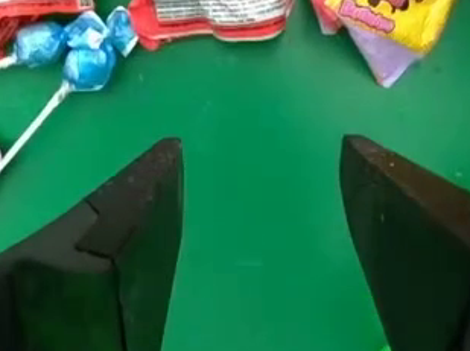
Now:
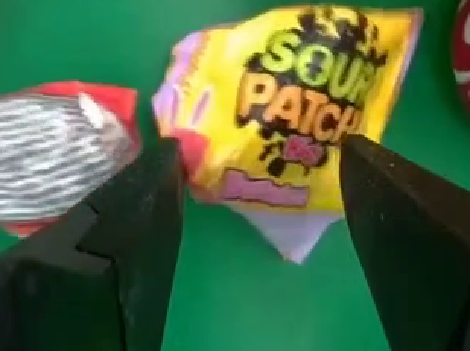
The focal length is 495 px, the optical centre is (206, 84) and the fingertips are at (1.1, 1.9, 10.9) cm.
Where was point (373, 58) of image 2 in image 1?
out of view
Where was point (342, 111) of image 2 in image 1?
out of view
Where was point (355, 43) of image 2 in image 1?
out of view
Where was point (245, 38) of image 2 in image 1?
out of view
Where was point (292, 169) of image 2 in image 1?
[384, 4]
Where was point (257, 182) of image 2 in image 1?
[362, 9]
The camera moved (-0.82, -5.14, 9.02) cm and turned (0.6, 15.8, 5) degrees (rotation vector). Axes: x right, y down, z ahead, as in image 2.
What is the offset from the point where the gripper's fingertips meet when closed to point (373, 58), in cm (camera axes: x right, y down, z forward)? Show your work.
Same point in image 1: out of view, so can't triangulate
Estimated depth ≈ 11.5 cm
Right of the camera = (x − centre x) × depth ÷ focal length = (373 − 206) × 11.5 ÷ 495 = 3.9 cm
Down from the camera = (y − centre y) × depth ÷ focal length = (58 − 84) × 11.5 ÷ 495 = -0.6 cm
Offset = (right, down, depth) − fingertips = (3.9, -0.6, 11.5) − (1.1, 1.9, 10.9) = (2.8, -2.5, 0.6) cm
Between the fingers? no
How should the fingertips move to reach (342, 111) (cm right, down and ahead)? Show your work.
Same point in image 1: out of view, so can't triangulate
Estimated depth ≈ 11.5 cm
Right of the camera = (x − centre x) × depth ÷ focal length = (342 − 206) × 11.5 ÷ 495 = 3.2 cm
Down from the camera = (y − centre y) × depth ÷ focal length = (111 − 84) × 11.5 ÷ 495 = 0.6 cm
Offset = (right, down, depth) − fingertips = (3.2, 0.6, 11.5) − (1.1, 1.9, 10.9) = (2.1, -1.3, 0.6) cm
Between the fingers? maybe
